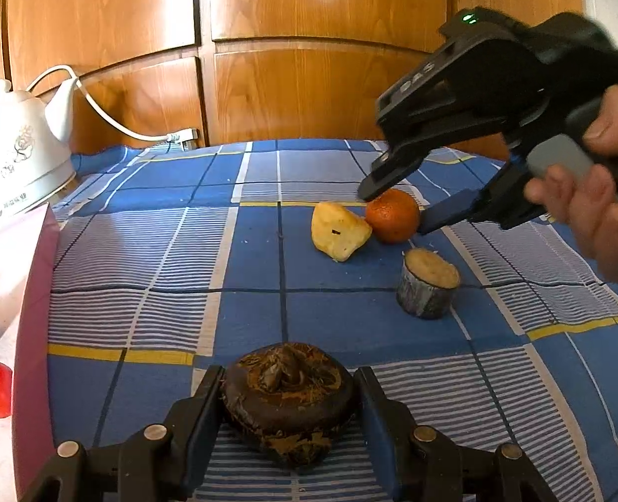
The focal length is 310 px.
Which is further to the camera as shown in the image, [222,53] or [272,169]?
[222,53]

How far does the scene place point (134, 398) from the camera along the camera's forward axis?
0.326 feet

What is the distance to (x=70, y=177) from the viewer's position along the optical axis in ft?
1.008

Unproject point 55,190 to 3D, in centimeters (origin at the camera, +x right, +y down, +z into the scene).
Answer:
(-30.7, -8.9, 27.6)

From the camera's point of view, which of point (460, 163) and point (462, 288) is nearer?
point (462, 288)

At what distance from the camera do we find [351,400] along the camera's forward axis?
0.301ft

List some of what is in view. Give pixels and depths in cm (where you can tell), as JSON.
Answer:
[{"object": "bark-sided stub", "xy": [427, 284], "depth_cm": 14.1}, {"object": "glossy white teapot", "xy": [16, 147]}, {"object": "lumpy yellow chunk", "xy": [340, 231], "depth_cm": 18.5}, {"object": "pink-walled tray", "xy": [38, 266], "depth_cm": 13.5}]

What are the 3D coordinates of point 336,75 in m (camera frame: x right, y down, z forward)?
(0.045, -0.269, 0.411)

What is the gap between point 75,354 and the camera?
0.369 feet

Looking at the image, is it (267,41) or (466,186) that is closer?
(466,186)

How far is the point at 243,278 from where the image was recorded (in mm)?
172

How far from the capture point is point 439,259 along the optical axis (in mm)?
158

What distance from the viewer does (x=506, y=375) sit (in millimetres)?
119

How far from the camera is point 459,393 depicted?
112 millimetres

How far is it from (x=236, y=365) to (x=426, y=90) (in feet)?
0.459

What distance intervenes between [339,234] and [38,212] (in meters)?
0.251

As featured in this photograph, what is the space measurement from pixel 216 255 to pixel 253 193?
9.7 cm

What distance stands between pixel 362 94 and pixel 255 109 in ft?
0.545
